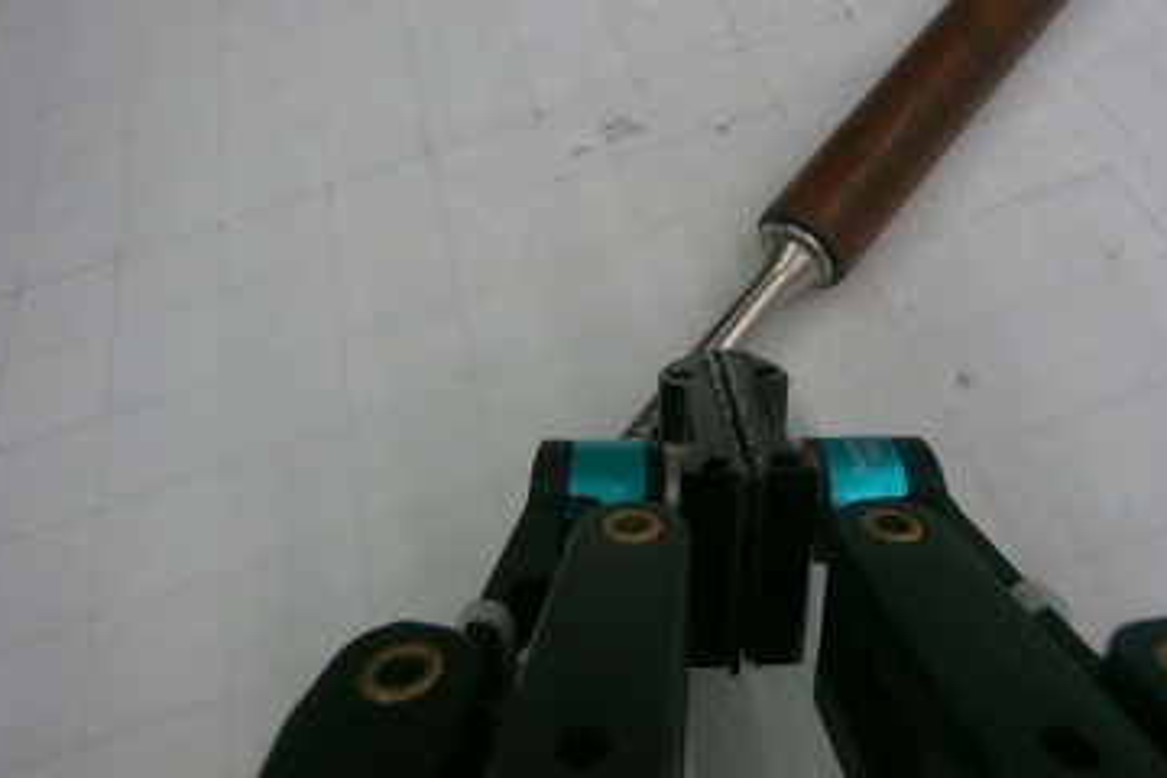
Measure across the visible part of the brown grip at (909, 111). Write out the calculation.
Actual size ≈ 1.6 cm
Edges: (876, 85), (949, 143)
Apparent size = √((949 − 876)² + (143 − 85)²) = 93 px
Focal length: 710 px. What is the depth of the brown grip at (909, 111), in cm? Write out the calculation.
Depth = focal length × actual size ÷ apparent size = 710 × 1.6 ÷ 93 = 12.2 cm
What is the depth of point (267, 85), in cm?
16.8
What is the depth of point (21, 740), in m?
0.109
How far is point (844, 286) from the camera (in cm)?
11.9
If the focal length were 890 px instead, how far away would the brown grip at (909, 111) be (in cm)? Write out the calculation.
Depth = focal length × actual size ÷ apparent size = 890 × 1.6 ÷ 93 = 15.3 cm
